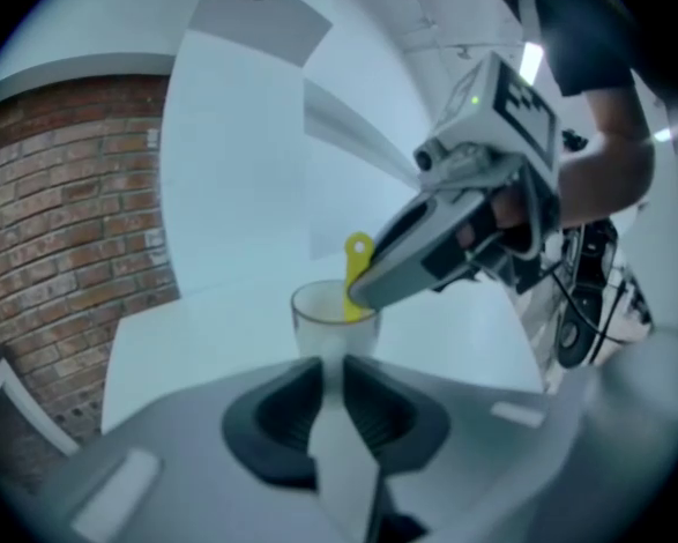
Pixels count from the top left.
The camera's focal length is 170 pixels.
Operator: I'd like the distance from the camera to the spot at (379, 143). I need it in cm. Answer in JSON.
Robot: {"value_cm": 110.5}
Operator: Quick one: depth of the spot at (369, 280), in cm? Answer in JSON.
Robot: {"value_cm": 10.6}
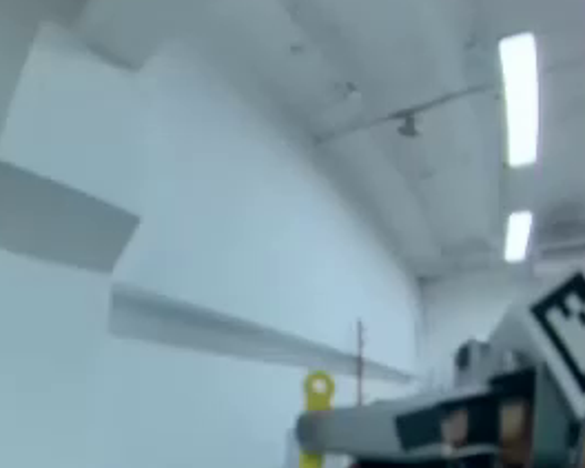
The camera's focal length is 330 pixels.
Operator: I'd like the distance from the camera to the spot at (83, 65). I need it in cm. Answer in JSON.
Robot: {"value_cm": 80.6}
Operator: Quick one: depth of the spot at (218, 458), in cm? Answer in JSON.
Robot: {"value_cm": 120.2}
